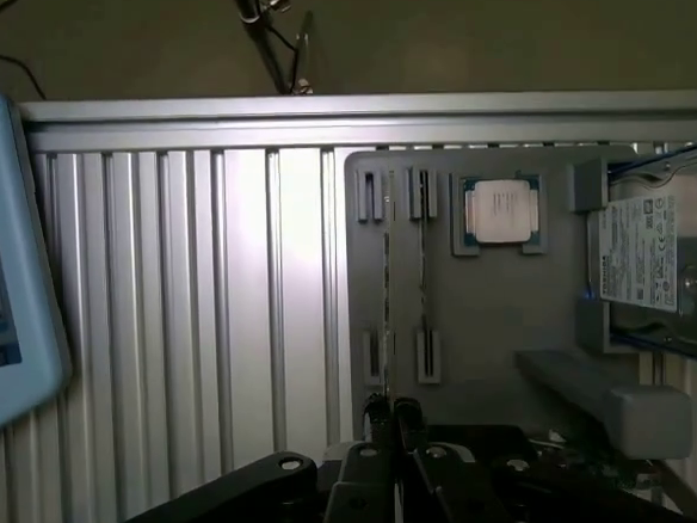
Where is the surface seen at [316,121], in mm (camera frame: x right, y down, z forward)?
(-22, -99, 335)

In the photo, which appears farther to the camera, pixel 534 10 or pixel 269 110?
pixel 534 10

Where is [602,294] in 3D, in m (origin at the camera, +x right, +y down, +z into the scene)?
(0.163, 0.021, 0.299)

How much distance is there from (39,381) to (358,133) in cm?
26.7

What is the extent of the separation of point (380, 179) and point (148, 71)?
3.664ft

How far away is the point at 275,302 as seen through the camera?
0.337 metres

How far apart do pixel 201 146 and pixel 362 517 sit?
303 millimetres

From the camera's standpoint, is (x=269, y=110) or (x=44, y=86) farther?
(x=44, y=86)

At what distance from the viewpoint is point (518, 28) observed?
120.9 cm

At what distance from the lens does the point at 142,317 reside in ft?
1.099

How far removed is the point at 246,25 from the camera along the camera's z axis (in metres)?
0.514

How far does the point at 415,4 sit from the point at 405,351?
45.17 inches

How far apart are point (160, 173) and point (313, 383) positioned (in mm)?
187

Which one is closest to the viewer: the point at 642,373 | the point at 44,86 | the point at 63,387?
the point at 63,387

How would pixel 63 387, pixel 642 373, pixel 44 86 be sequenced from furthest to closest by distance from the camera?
pixel 44 86 > pixel 642 373 > pixel 63 387

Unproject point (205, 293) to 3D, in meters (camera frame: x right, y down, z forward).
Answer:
(-0.102, 0.023, 0.336)

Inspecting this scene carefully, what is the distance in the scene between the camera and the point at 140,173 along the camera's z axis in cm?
33.5

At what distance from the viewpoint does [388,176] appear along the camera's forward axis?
0.320 meters

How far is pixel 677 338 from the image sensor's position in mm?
231

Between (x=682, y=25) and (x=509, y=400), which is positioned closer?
(x=509, y=400)

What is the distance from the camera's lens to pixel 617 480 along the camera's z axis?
0.841 ft

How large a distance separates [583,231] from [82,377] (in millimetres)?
370

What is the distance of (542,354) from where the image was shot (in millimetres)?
312
